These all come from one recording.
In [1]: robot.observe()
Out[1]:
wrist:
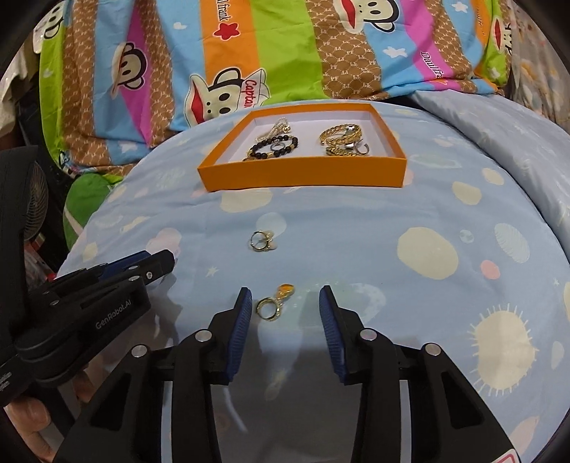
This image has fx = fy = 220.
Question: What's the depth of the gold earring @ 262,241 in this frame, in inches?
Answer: 6.7 inches

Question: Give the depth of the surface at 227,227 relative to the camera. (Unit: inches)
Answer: 7.4 inches

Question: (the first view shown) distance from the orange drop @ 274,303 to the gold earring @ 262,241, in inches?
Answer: 2.1 inches

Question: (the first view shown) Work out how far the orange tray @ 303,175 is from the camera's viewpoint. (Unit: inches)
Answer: 7.8 inches

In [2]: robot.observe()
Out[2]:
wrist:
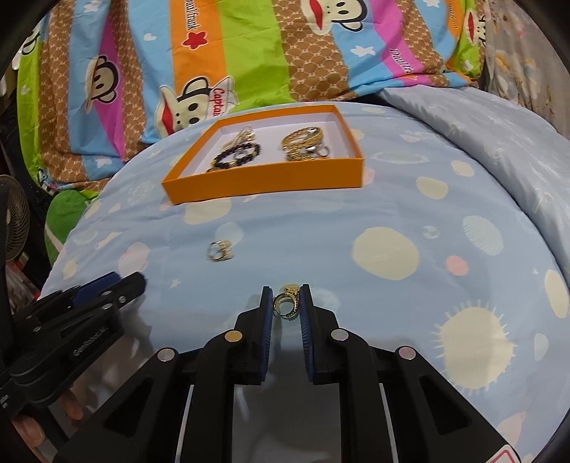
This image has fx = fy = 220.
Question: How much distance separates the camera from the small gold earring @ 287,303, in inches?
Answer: 4.9 inches

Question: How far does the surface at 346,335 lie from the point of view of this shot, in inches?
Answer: 2.9 inches

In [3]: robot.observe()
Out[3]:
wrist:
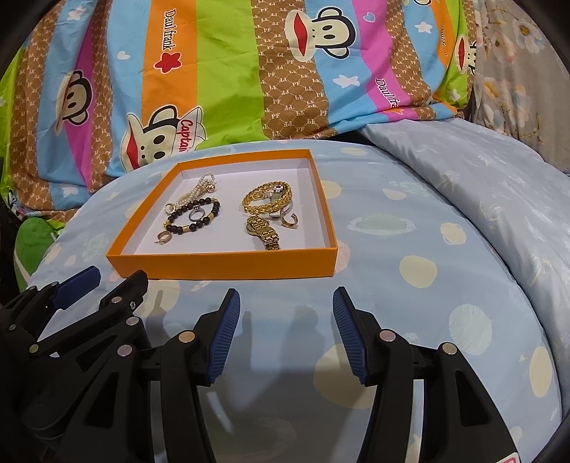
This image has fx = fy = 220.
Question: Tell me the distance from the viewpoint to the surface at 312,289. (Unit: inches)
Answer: 6.4 inches

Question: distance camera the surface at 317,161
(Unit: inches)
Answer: 13.3 inches

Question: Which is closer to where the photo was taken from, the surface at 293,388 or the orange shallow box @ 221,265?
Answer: The surface at 293,388

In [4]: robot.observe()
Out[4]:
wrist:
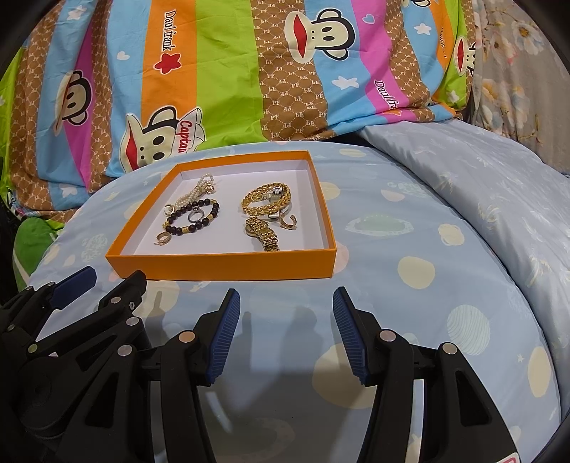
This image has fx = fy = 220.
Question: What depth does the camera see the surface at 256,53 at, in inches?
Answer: 14.8 inches

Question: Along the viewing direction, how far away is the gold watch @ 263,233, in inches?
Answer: 7.9 inches

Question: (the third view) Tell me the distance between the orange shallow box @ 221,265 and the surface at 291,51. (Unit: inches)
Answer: 21.1 inches

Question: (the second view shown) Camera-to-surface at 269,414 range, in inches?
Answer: 3.5 inches

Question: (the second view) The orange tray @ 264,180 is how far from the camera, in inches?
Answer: 7.9 inches

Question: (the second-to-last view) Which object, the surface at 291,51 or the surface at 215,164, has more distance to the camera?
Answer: The surface at 291,51

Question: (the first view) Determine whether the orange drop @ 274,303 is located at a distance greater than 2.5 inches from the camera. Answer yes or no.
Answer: Yes

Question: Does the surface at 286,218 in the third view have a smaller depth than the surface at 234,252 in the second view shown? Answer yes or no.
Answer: No

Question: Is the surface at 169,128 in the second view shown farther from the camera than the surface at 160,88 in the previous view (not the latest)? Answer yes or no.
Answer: Yes

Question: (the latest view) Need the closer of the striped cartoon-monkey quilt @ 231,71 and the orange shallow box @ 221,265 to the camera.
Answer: The orange shallow box

